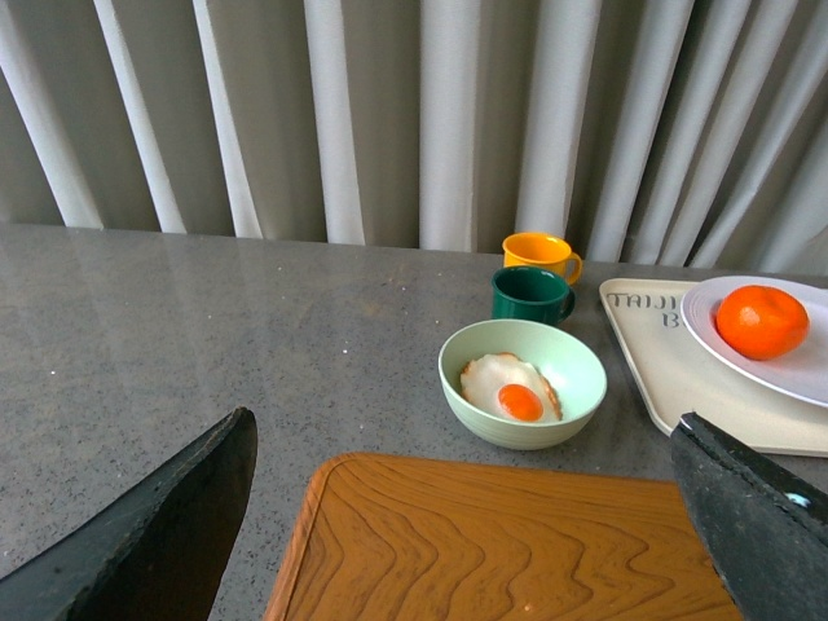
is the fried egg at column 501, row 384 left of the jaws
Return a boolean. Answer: False
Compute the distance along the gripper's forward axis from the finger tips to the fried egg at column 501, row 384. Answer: For the fingertips to be even with the fried egg at column 501, row 384, the arm must advance 261 millimetres.
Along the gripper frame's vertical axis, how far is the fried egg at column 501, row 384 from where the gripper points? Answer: The up/down move of the end effector in its own frame that lines it up with the fried egg at column 501, row 384 is 189 millimetres down.
